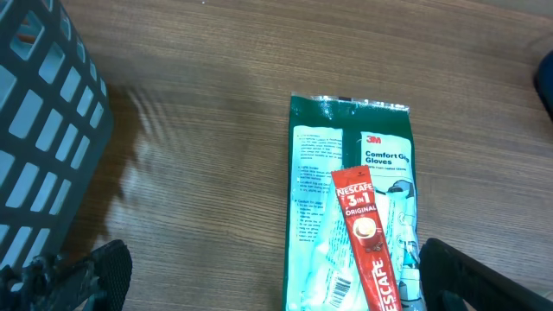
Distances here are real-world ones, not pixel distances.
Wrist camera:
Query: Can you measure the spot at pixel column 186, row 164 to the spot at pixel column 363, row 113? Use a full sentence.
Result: The straight-line distance between the spot at pixel column 186, row 164 and the spot at pixel column 363, row 113 is 199 mm.
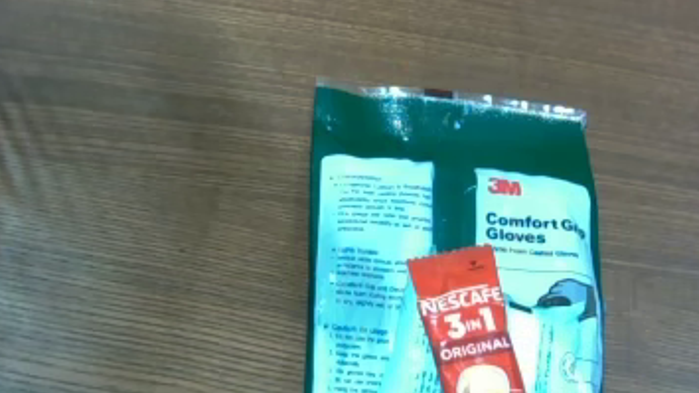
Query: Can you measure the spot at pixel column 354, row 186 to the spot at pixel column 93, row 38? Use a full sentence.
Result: The straight-line distance between the spot at pixel column 354, row 186 and the spot at pixel column 93, row 38 is 147 mm.
